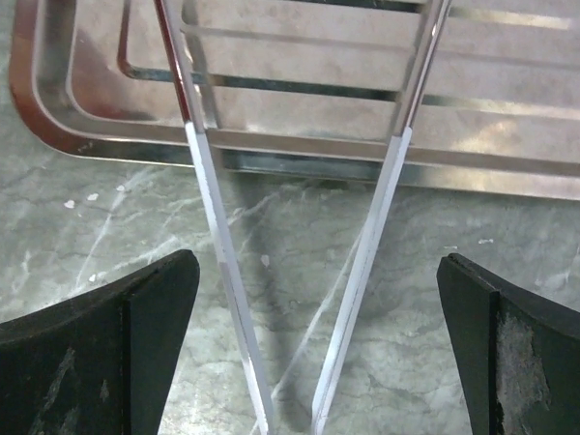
In terms of depth, which comes first from the camera: point <238, 105> or point <478, 402>? point <478, 402>
How far apart are point <478, 402> and point <238, 105> in real space, point to point? around 0.16 meters
If I'm looking through this camera, how far away is point <263, 72>? around 0.20 meters
the depth at point <185, 426>? around 0.20 meters
I want to know how far point <29, 122> is from the camera. around 0.19 meters
Would you say point <165, 125> lies more than 0.082 meters from where the camera is? yep
Point <375, 418> is how far from the camera? around 0.19 meters
